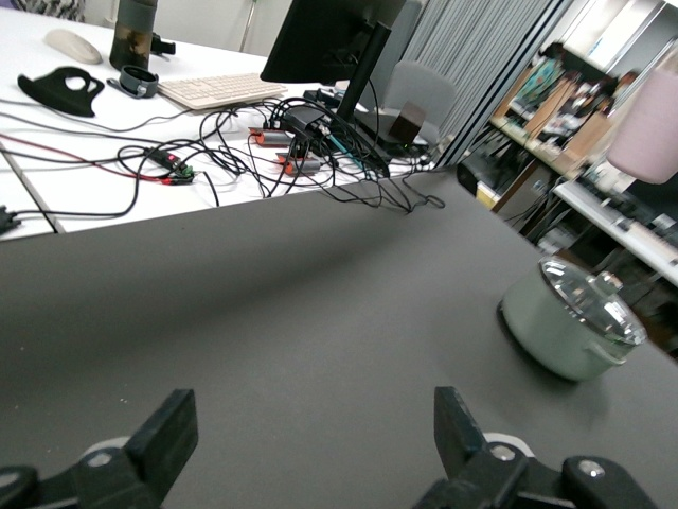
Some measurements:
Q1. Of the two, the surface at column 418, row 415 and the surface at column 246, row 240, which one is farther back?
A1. The surface at column 246, row 240.

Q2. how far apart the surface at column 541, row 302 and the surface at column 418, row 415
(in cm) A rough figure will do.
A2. Approximately 37 centimetres.

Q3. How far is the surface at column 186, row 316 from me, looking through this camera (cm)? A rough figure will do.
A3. Approximately 53 centimetres.

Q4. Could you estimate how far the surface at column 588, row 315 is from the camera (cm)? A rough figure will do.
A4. Approximately 73 centimetres.

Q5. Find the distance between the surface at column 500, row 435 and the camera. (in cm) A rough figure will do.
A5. Approximately 63 centimetres.

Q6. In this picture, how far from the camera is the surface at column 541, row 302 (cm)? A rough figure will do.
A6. Approximately 78 centimetres.

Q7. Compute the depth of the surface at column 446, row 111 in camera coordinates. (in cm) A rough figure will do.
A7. Approximately 227 centimetres.

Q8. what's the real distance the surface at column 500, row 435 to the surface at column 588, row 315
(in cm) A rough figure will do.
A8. Approximately 28 centimetres.

